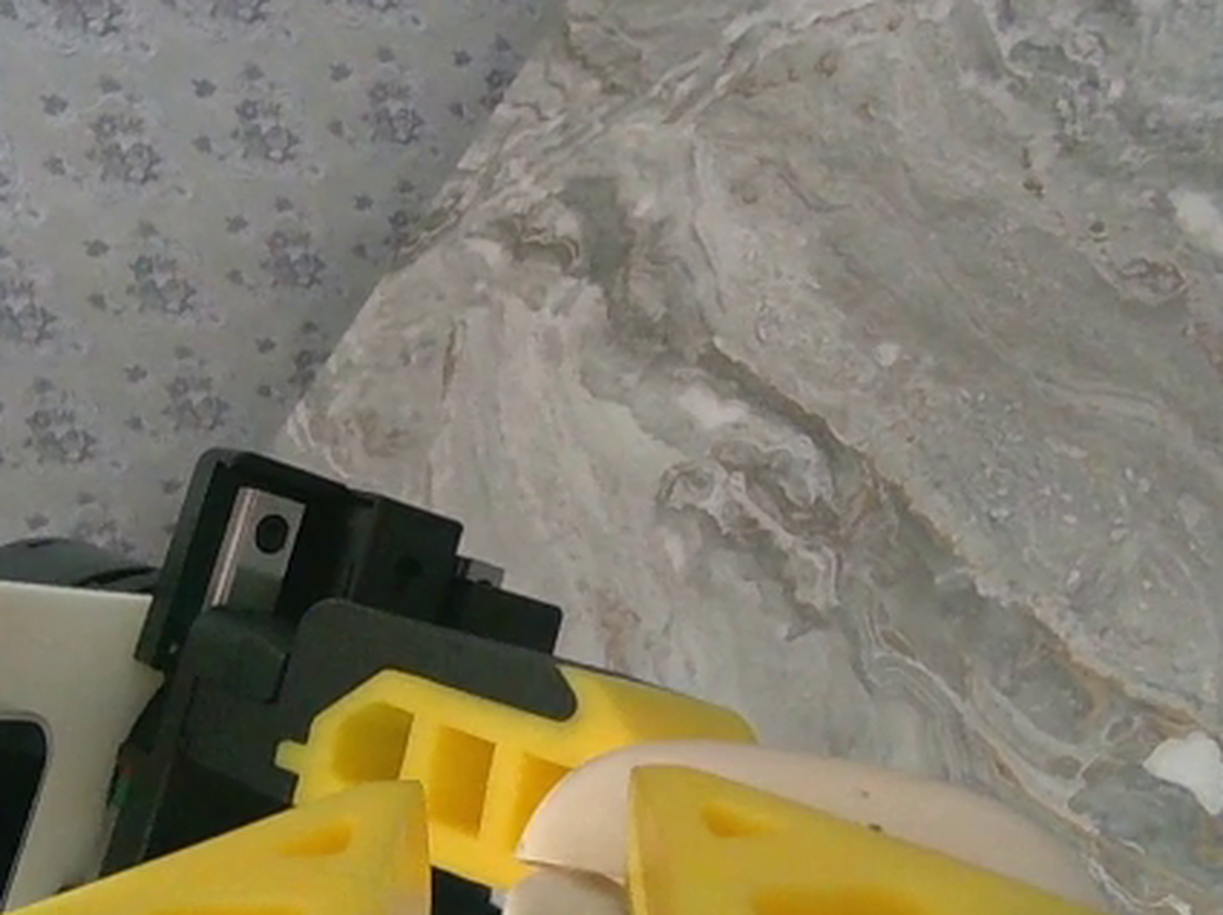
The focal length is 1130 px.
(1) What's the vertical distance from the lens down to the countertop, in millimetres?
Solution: 359mm
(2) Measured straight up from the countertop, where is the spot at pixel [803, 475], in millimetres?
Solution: 0mm
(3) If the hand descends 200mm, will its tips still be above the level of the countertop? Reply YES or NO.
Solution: YES
